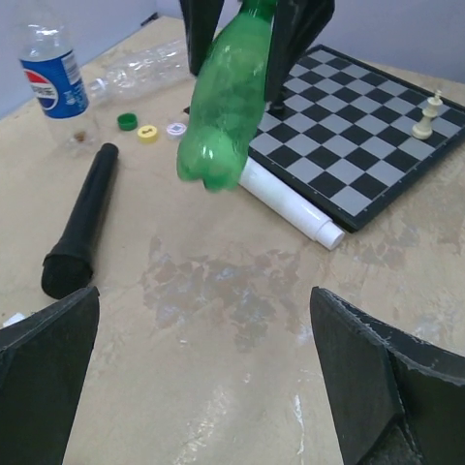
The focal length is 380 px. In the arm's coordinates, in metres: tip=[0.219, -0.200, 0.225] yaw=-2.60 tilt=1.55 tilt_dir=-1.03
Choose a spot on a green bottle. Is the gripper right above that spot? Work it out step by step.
Green bottle: pixel (228, 107)
Where the gripper would land: (226, 433)
Error right in the picture ≈ 0.012 m
Error up in the picture ≈ 0.181 m
Picture right, in the arm's axes = (cos(yaw), sin(yaw)) = (cos(-2.60), sin(-2.60)) = (-0.857, -0.516)
Picture up, in the arm's axes = (-sin(yaw), cos(yaw)) = (0.516, -0.857)
Move = error right × picture right + error up × picture up = 0.012 × (-0.857, -0.516) + 0.181 × (0.516, -0.857) = (0.083, -0.161) m
Goal = tip + move = (0.219, -0.200) + (0.083, -0.161) = (0.302, -0.361) m
Length of the move = √(0.083² + (-0.161)²) = 0.181 m
Lined up (within 0.02 m)? 0.181 ≥ 0.02, so no
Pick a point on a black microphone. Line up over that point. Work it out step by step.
Black microphone: pixel (68, 263)
Where the gripper would land: (226, 433)
Error right in the picture ≈ -0.150 m
Error up in the picture ≈ 0.142 m
Picture right, in the arm's axes = (cos(yaw), sin(yaw)) = (cos(-2.60), sin(-2.60)) = (-0.857, -0.516)
Picture up, in the arm's axes = (-sin(yaw), cos(yaw)) = (0.516, -0.857)
Move = error right × picture right + error up × picture up = -0.150 × (-0.857, -0.516) + 0.142 × (0.516, -0.857) = (0.202, -0.044) m
Goal = tip + move = (0.219, -0.200) + (0.202, -0.044) = (0.421, -0.244) m
Length of the move = √(0.202² + (-0.044)²) = 0.207 m
Already lined up (within 0.02 m)? 0.207 ≥ 0.02, so no
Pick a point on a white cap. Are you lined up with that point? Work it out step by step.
White cap: pixel (330, 234)
Where the gripper would land: (226, 433)
Error right in the picture ≈ 0.116 m
Error up in the picture ≈ 0.187 m
Picture right, in the arm's axes = (cos(yaw), sin(yaw)) = (cos(-2.60), sin(-2.60)) = (-0.857, -0.516)
Picture up, in the arm's axes = (-sin(yaw), cos(yaw)) = (0.516, -0.857)
Move = error right × picture right + error up × picture up = 0.116 × (-0.857, -0.516) + 0.187 × (0.516, -0.857) = (-0.003, -0.220) m
Goal = tip + move = (0.219, -0.200) + (-0.003, -0.220) = (0.216, -0.420) m
Length of the move = √((-0.003)² + (-0.220)²) = 0.220 m
Lined up (within 0.02 m)? 0.220 ≥ 0.02, so no
